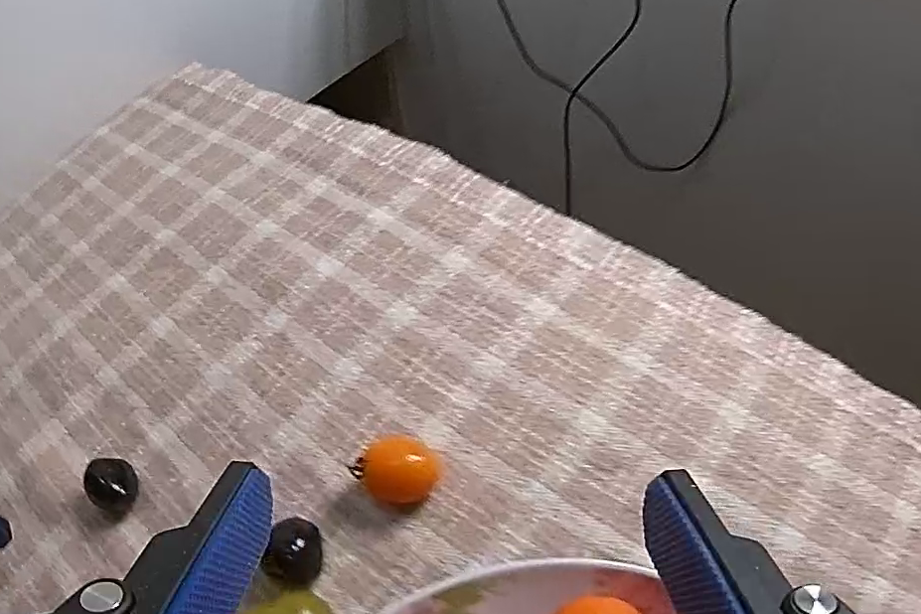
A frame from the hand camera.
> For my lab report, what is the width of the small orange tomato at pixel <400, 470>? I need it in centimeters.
I'd say 2.9 centimeters.
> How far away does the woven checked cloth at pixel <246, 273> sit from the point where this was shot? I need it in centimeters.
Approximately 30.1 centimeters.
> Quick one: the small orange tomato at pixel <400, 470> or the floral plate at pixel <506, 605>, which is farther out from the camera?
The small orange tomato, it's more distant.
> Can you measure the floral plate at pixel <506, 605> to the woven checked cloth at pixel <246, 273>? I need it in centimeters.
It's about 20.6 centimeters.
